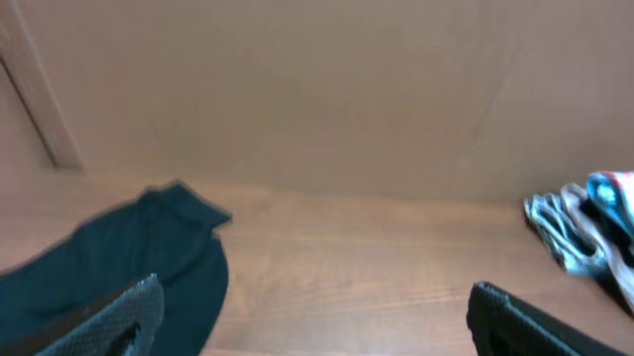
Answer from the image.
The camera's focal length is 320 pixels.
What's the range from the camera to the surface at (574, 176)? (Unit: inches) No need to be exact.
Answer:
Close to 28 in.
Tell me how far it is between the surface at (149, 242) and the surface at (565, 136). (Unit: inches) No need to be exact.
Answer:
approx 32 in
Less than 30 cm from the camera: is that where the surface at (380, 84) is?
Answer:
no
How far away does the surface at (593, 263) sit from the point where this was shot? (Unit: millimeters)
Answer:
About 563 mm.
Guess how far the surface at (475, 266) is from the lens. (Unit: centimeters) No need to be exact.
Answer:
About 58 cm.
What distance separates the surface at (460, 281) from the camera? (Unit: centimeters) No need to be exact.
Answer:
Depth: 55 cm.
